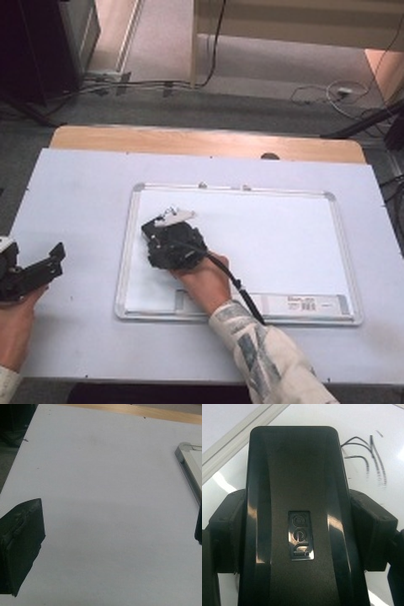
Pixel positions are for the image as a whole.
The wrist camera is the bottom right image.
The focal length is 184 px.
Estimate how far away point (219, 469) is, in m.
0.134
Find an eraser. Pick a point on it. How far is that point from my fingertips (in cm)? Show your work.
Where the fingertips would meet: at (296, 515), depth ≈ 11.2 cm
Eraser: at (295, 513), depth ≈ 7.6 cm
Ahead = object depth - fingertip depth = 7.6 - 11.2 = -3.6 cm
Right of the fingertips ≈ -0.3 cm
Down from the fingertips ≈ -0.3 cm
Straight-line distance = √(ahead² + right² + down²) = √((-3.6)² + (-0.3)² + (-0.3)²) = 3.6 cm
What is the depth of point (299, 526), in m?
0.075
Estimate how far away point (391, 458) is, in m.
0.132
